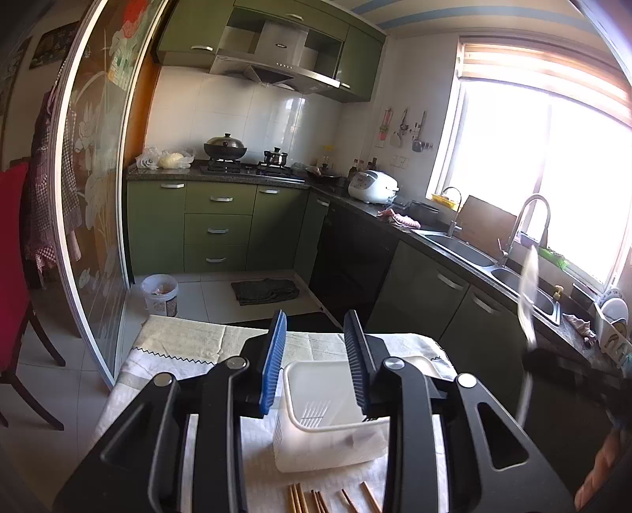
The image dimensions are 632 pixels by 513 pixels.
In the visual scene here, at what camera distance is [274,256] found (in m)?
1.891

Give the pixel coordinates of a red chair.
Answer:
(12, 253)

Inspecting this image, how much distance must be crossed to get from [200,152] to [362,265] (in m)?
1.533

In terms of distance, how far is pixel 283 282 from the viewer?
1.909 metres

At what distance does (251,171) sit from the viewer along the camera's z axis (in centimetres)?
162.6

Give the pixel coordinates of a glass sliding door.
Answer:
(95, 221)

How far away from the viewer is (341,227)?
1.435m

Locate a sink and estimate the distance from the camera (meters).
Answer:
[466,249], 1.121 meters

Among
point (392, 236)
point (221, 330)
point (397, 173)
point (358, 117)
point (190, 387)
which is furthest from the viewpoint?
point (358, 117)

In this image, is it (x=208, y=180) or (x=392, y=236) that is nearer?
(x=392, y=236)

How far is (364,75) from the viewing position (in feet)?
5.298

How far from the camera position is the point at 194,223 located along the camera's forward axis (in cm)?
144.8

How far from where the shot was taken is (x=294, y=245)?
1.926m

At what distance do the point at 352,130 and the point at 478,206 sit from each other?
1357 mm

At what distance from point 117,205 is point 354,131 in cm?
197.7

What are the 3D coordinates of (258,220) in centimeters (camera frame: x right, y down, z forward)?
(-38.6, -26.8, 167.0)

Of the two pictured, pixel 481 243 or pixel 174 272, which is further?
pixel 174 272

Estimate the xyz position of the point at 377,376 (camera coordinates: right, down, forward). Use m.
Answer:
(0.023, 0.042, 0.078)

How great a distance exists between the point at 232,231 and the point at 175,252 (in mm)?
434

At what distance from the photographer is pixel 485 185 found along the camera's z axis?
48.24 inches

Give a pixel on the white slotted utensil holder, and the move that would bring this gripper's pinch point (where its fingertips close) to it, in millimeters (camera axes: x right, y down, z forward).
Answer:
(328, 438), offset (11, 95, 10)
